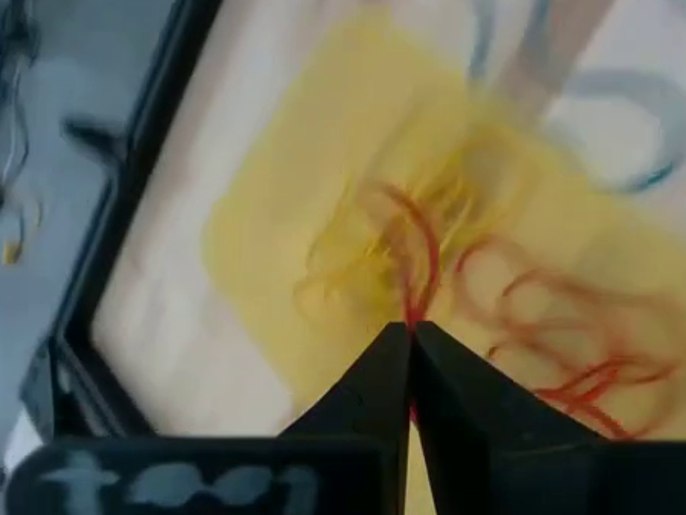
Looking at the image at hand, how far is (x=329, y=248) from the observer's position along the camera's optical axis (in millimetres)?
260

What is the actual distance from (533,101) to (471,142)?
0.031 m

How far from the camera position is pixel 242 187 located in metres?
0.300

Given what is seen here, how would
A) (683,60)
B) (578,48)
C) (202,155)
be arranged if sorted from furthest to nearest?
(202,155)
(578,48)
(683,60)

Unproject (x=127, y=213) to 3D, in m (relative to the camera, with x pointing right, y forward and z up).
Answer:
(-0.152, 0.358, 0.031)

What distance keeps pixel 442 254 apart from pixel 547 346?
60mm

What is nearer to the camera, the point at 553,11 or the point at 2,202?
the point at 553,11

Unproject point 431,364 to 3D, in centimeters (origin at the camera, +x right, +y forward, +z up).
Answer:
(1.5, 8.4, -1.8)

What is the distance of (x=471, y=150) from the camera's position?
0.218 metres

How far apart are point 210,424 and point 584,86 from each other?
0.272 metres

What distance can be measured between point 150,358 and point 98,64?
204.1cm

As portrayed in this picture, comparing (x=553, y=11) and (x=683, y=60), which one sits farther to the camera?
(x=553, y=11)

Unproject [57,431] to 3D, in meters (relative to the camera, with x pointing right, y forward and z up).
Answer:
(-0.208, 0.369, -0.127)

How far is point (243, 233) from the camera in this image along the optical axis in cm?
29.8

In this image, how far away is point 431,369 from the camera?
0.276 ft

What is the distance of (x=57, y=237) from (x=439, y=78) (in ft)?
7.465

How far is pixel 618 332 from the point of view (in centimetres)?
18.1

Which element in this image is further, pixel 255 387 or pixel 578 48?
pixel 255 387

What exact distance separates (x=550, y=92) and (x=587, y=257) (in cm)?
7.0

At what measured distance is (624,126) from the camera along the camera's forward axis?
18.4 cm

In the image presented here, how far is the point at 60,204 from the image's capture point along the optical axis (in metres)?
2.129

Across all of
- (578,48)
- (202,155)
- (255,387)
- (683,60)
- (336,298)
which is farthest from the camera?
(202,155)

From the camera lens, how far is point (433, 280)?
22.6cm
